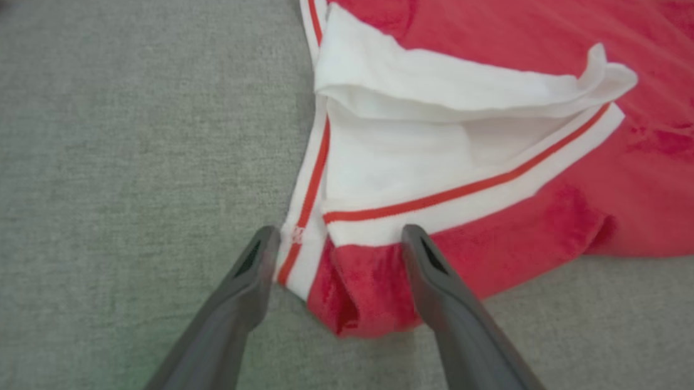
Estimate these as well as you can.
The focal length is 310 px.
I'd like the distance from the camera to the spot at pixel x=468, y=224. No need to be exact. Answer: Approximately 11 centimetres.
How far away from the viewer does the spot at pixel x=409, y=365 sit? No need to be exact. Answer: Around 9 centimetres.
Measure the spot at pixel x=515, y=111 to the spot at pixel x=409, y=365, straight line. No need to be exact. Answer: Just about 10 centimetres.
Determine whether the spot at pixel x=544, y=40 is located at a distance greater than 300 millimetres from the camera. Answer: no
